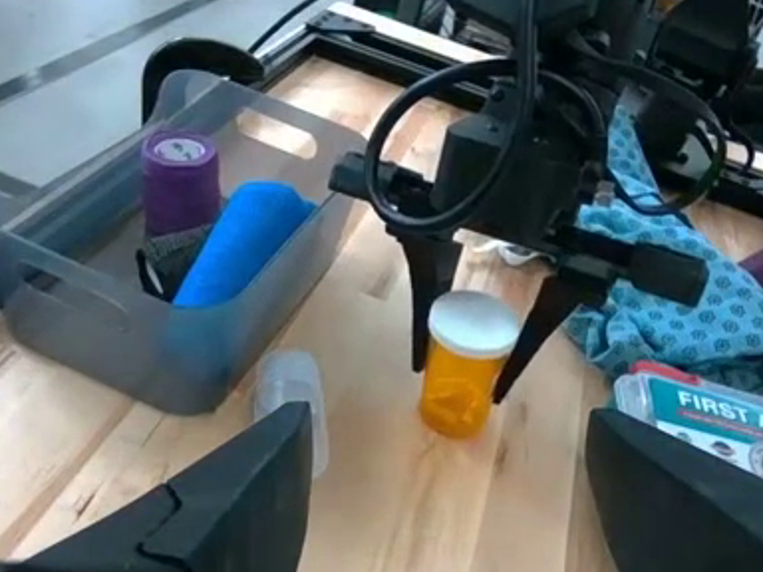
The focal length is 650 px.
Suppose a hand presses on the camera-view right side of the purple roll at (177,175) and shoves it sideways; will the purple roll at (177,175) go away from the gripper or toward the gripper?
away from the gripper
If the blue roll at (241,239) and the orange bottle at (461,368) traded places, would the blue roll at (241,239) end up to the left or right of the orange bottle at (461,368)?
right
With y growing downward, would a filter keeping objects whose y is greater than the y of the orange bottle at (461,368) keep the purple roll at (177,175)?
no
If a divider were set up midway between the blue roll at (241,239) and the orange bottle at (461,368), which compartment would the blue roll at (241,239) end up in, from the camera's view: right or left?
left
